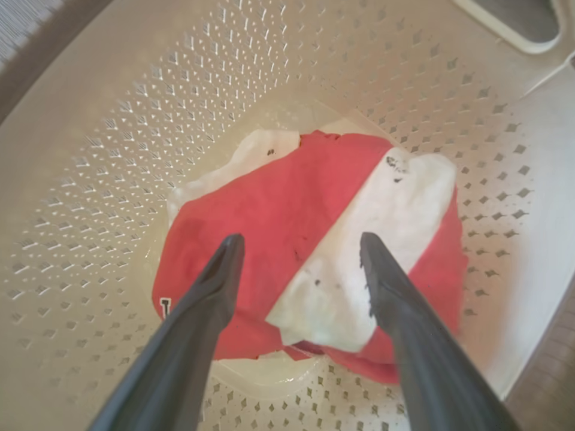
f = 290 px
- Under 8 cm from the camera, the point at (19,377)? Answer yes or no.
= no
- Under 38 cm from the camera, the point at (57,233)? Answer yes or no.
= yes
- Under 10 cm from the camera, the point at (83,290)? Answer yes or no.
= no
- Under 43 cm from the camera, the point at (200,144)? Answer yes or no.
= yes
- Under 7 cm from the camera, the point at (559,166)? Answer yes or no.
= no
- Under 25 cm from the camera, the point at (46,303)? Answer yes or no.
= yes
